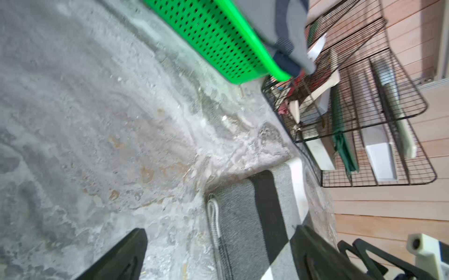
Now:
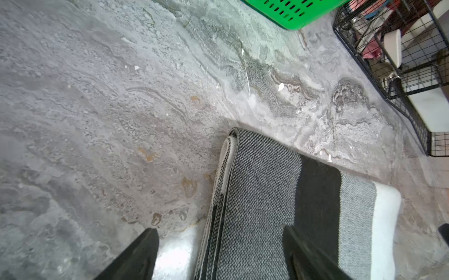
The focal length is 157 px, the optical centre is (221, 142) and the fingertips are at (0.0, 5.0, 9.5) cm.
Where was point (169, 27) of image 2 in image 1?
[149, 59]
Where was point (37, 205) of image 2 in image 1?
[6, 163]
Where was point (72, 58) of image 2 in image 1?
[69, 59]
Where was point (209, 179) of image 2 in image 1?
[163, 172]
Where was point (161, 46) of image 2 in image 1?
[140, 70]
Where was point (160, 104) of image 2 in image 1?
[133, 108]
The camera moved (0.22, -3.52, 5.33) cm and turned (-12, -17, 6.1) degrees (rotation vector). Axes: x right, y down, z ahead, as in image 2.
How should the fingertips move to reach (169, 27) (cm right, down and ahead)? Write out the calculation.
Match in image 1: (149, 59)
Lens distortion: small, but non-square pixels can throw off triangulation
Depth by eye ≈ 14.0 cm
Right of the camera ≈ -4.6 cm
Down from the camera ≈ -9.6 cm
Offset = (right, down, depth) - fingertips = (-4.6, -9.6, 14.0) - (0.0, 5.0, 9.5) = (-4.6, -14.6, 4.5) cm
If I closed now, would that point be between the fingertips? no
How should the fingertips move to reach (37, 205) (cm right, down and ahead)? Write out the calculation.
Match in image 1: (6, 163)
Lens distortion: small
Corrected for the turn = (6, 163) rotated by (12, 17, -6.1) degrees = (106, 143)
Shift in x = 106 - 37 = 69 px
Pixels from centre = 106 - 221 = -115 px
Depth = (focal length × move right - pixels from centre × move ahead) / shift = (157 × 0.22 - (-115) × 5.33) / 69 = (34.54 - (-612.95)) / 69 = 647.49 / 69 = 9.4 cm
Right of the camera ≈ -11.0 cm
Down from the camera ≈ 3.6 cm
Offset = (right, down, depth) - fingertips = (-11.0, 3.6, 9.4) - (0.0, 5.0, 9.5) = (-11.0, -1.4, -0.1) cm
If I closed now, would that point be between the fingertips? no
